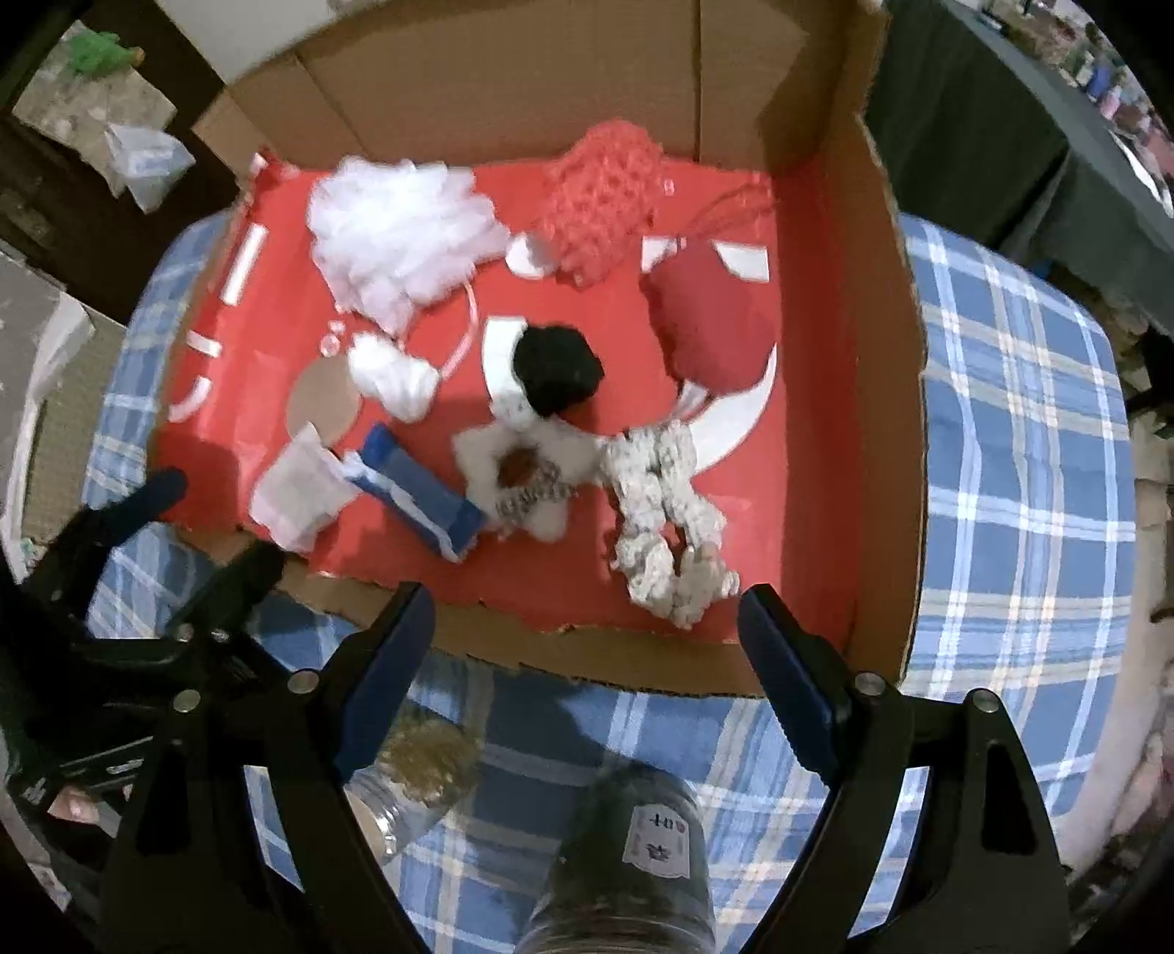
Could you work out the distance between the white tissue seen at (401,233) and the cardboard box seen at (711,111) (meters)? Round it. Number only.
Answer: 0.17
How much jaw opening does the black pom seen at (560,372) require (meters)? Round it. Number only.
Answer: 0.03
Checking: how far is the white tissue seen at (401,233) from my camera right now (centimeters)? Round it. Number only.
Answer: 17
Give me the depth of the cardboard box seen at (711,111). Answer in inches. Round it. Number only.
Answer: 7
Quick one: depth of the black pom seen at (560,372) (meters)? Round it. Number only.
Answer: 0.17
